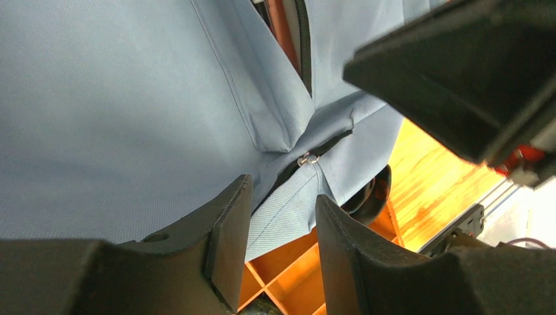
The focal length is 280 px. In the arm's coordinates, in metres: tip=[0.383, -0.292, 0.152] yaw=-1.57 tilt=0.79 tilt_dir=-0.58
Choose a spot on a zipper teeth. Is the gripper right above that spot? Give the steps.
Zipper teeth: at (307, 57)
Going straight down, the gripper lands at: (232, 162)
Error right in the picture ≈ 0.041 m
Error up in the picture ≈ 0.075 m
Picture right, in the arm's axes = (cos(yaw), sin(yaw)) = (cos(-1.57), sin(-1.57)) = (0.001, -1.000)
Picture up, in the arm's axes = (-sin(yaw), cos(yaw)) = (1.000, 0.001)
Move = error right × picture right + error up × picture up = 0.041 × (0.001, -1.000) + 0.075 × (1.000, 0.001) = (0.075, -0.041) m
Goal = tip + move = (0.383, -0.292) + (0.075, -0.041) = (0.458, -0.333) m
Length of the move = √(0.075² + (-0.041)²) = 0.085 m
Lined up (within 0.02 m)? 0.085 ≥ 0.02, so no
